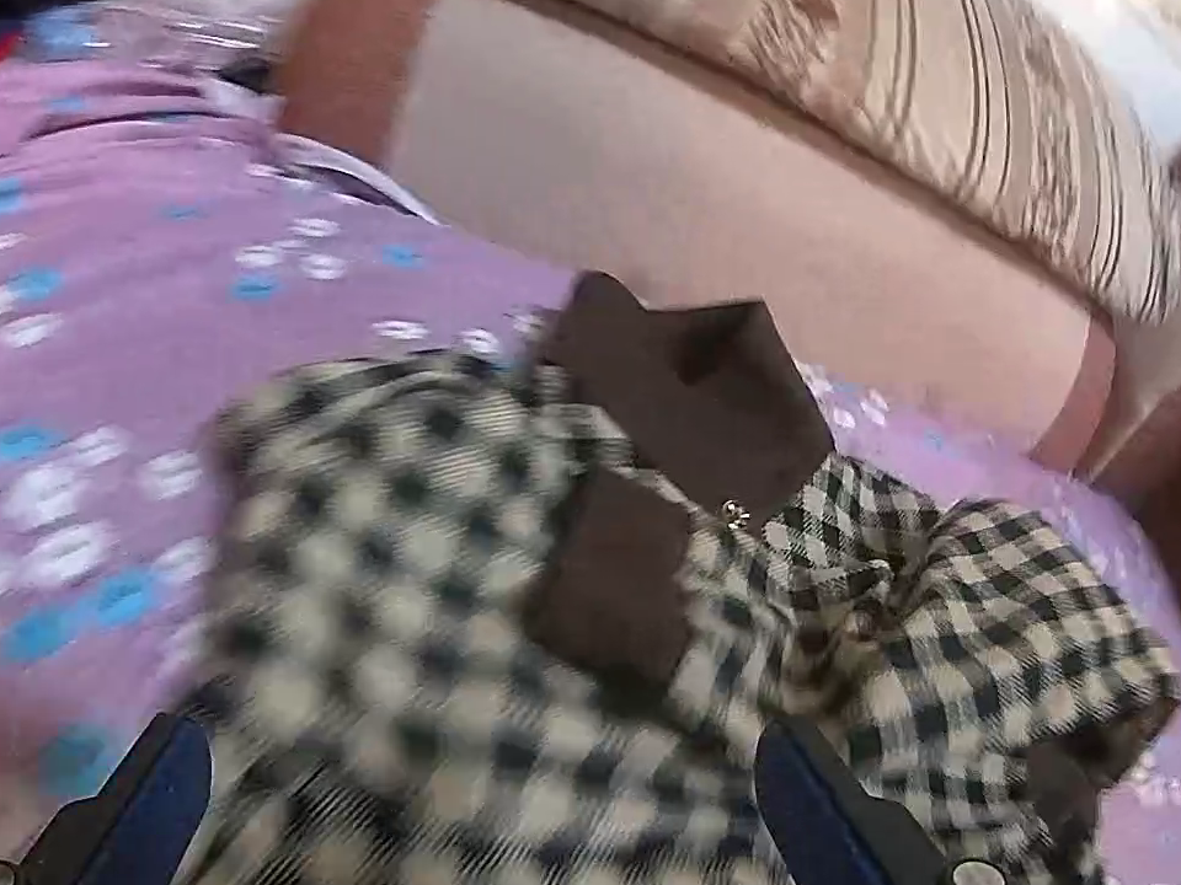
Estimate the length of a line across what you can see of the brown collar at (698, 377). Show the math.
True size ≈ 15.4 cm
Opposite edges: (594, 272), (805, 484)
Apparent size = √((805 − 594)² + (484 − 272)²) = 299 px
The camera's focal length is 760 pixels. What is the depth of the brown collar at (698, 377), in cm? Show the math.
Distance from the camera = focal length × true size / apparent size = 760 × 15.4 / 299 = 39.1 cm
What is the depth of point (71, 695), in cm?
19.2
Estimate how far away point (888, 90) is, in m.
0.420
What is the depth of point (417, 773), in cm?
19.2
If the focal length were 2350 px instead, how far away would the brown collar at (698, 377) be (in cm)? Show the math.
Distance from the camera = focal length × true size / apparent size = 2350 × 15.4 / 299 = 121.0 cm
